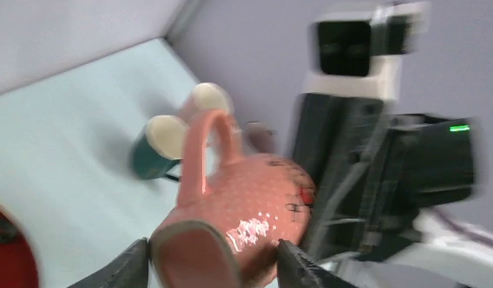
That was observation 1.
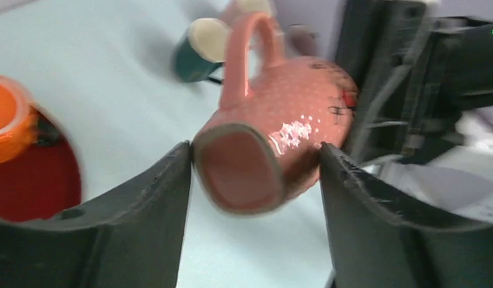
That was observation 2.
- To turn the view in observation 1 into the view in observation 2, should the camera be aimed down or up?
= down
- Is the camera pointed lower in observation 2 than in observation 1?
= yes
